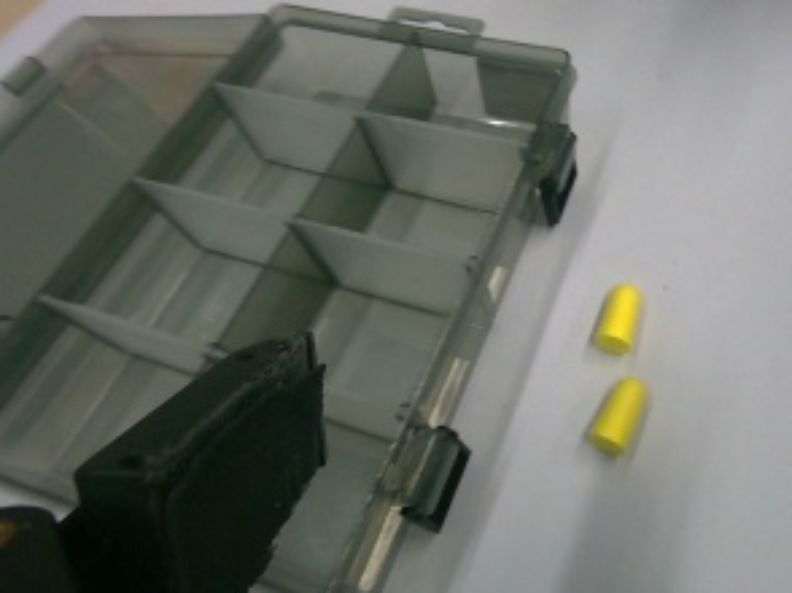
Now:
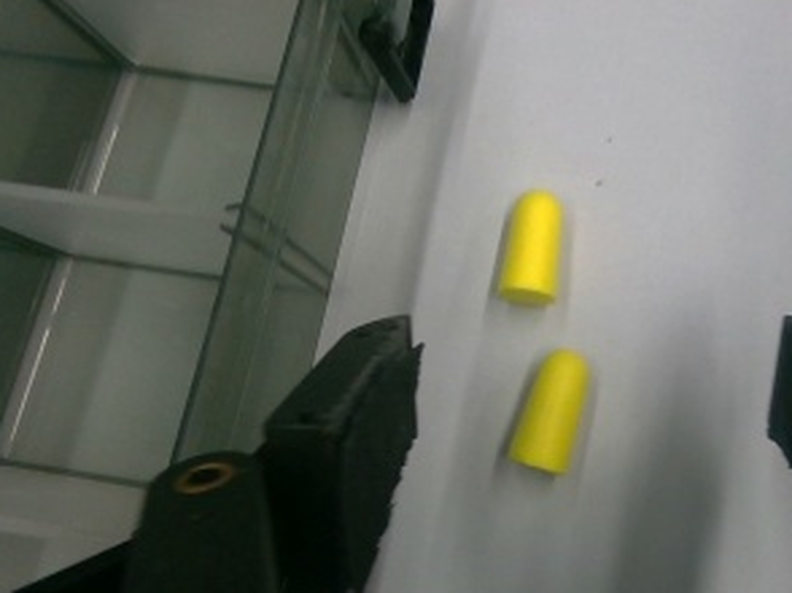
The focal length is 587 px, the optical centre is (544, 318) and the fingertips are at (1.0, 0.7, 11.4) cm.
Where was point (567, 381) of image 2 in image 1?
[631, 395]
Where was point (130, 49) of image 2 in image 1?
[398, 179]
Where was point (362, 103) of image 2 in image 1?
[527, 224]
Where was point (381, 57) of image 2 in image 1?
[546, 199]
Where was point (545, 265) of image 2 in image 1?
[627, 326]
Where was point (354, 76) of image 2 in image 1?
[530, 207]
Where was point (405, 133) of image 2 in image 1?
[548, 243]
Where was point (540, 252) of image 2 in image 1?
[625, 318]
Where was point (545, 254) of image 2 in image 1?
[628, 320]
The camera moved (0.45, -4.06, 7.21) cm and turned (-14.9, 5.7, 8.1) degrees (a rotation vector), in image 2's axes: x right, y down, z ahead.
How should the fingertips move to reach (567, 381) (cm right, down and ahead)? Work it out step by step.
In image 1: (631, 395)
Lens distortion: small
With the camera's turn undone = (631, 395) rotated by (14.9, -5.7, -8.1) degrees = (571, 233)
Shift in y = 233 - 381 = -148 px
Pixels from centre = 233 - 318 = -85 px
Depth = (focal length · move down - pixels from centre · move ahead) / shift = (587 · (-4.06) - (-85) · 7.21) / (-148) = (-2383.22 - (-612.85)) / (-148) = -1770.37 / (-148) = 12.0 cm
Right of the camera = (x - centre x) · depth / focal length = (567 - 544) · 12.0 / 587 = 0.5 cm
Down from the camera = (y - centre y) · depth / focal length = (381 - 318) · 12.0 / 587 = 1.3 cm
Offset = (right, down, depth) - fingertips = (0.5, 1.3, 12.0) - (1.0, 0.7, 11.4) = (-0.5, 0.6, 0.6) cm
Would the fingertips close on that exact spot? yes
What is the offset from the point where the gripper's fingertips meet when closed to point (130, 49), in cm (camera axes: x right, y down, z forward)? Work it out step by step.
In image 1: (398, 179)
Lens distortion: small
With the camera's turn undone = (398, 179) rotated by (14.9, -5.7, -8.1) degrees = (283, 26)
Shift in x = 283 - 130 = 153 px
Pixels from centre = 283 - 544 = -261 px
Depth = (focal length · move right - pixels from centre · move ahead) / shift = (587 · 0.45 - (-261) · 7.21) / 153 = (264.15 - (-1881.81)) / 153 = 2145.96 / 153 = 14.0 cm
Right of the camera ≈ -10.0 cm
Down from the camera ≈ -6.5 cm
Offset = (right, down, depth) - fingertips = (-10.0, -6.5, 14.0) - (1.0, 0.7, 11.4) = (-11.0, -7.2, 2.6) cm
Would the fingertips close on that exact spot? no
